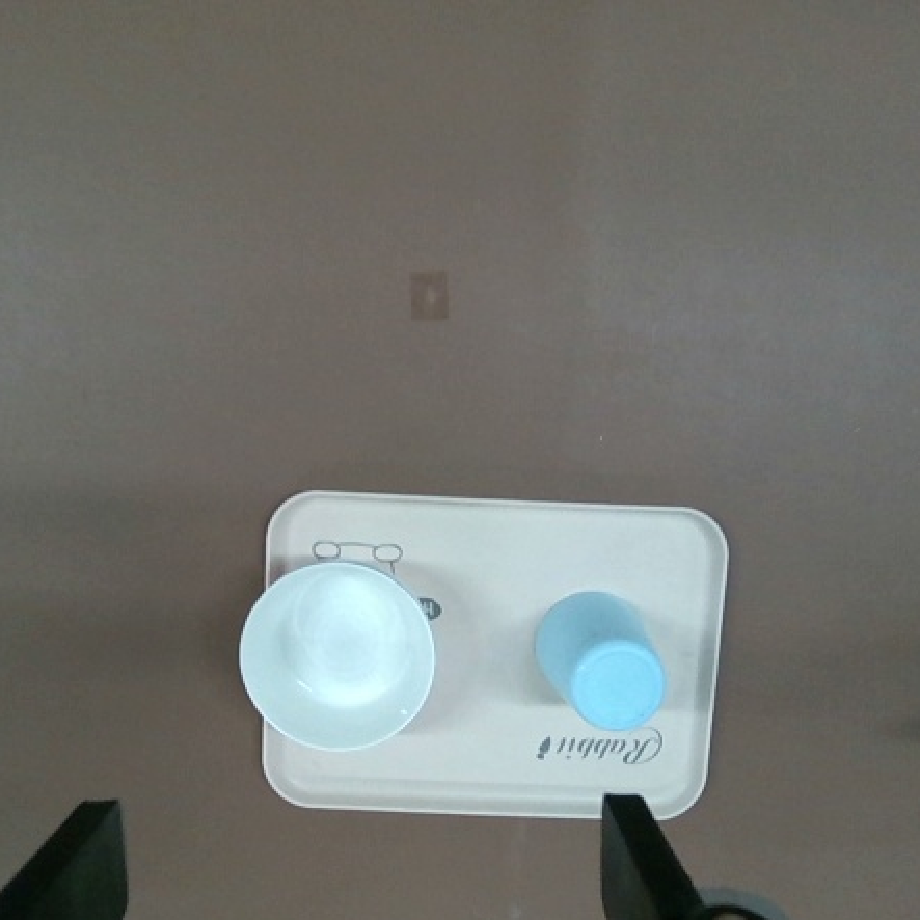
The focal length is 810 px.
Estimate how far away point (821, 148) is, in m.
0.51
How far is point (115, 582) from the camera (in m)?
0.55
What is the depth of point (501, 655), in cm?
55.1
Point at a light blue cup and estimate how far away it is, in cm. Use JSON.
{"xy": [599, 655], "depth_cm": 46.6}
